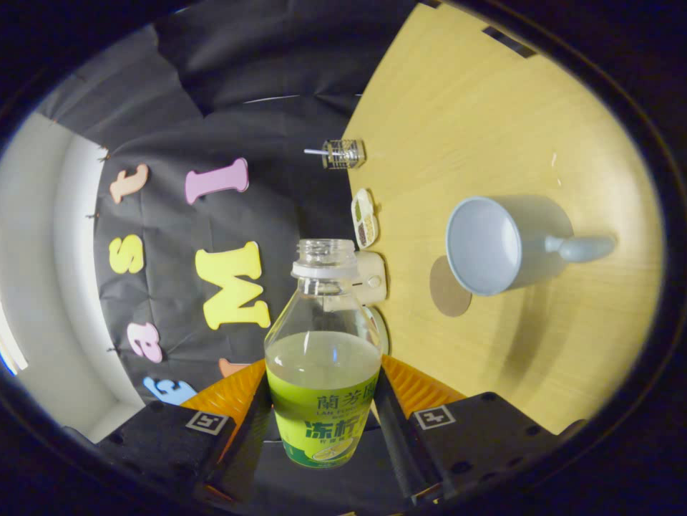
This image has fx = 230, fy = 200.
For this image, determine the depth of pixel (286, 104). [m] Its depth is about 0.770 m.
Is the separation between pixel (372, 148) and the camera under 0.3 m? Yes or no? no
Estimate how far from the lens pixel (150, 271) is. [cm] That's 72.2 cm.
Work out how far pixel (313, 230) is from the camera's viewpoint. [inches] Somewhere near 31.7 in.
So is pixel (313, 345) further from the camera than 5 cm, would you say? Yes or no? yes
